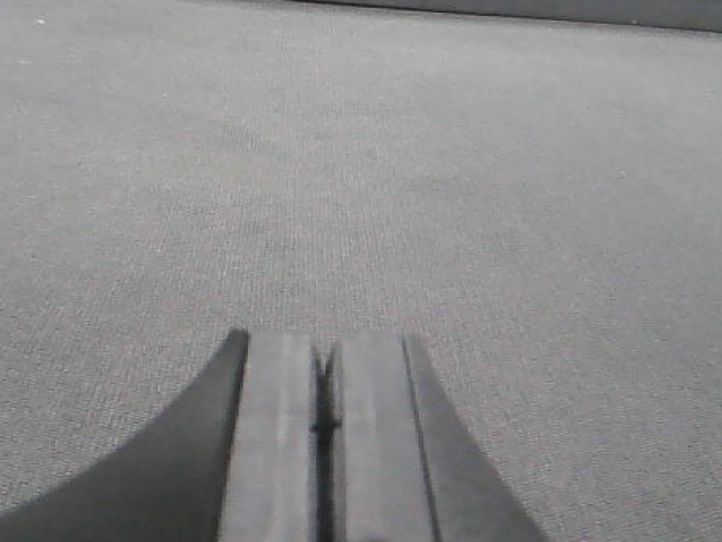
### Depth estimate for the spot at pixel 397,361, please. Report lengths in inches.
~4.3in

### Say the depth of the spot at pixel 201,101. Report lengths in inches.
~22.1in

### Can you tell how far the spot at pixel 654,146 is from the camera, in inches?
~22.9in

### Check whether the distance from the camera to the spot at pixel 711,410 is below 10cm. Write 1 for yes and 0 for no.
0

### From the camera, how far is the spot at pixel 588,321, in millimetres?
~374mm

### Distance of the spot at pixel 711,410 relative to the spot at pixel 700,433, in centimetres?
~1.9cm

